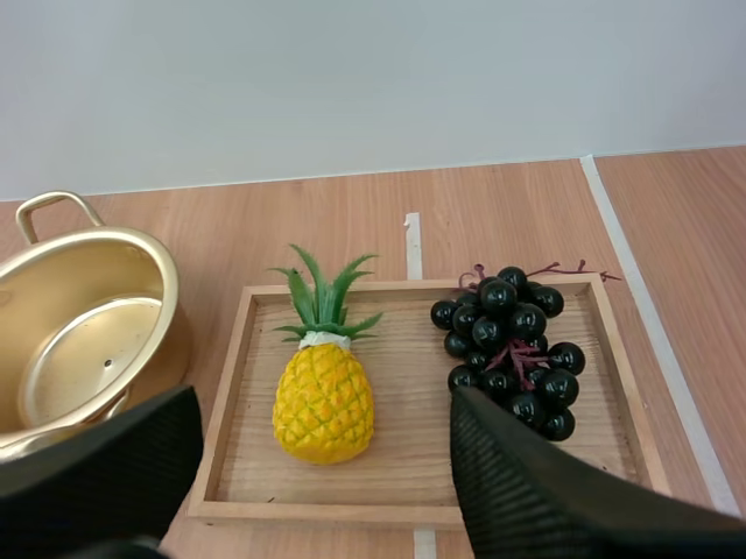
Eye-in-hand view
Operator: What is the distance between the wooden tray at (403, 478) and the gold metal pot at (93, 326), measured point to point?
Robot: 27.5 centimeters
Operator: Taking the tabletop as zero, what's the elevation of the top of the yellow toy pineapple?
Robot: 6.8 centimeters
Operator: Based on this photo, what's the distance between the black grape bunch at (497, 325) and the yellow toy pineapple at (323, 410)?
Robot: 11.1 centimeters
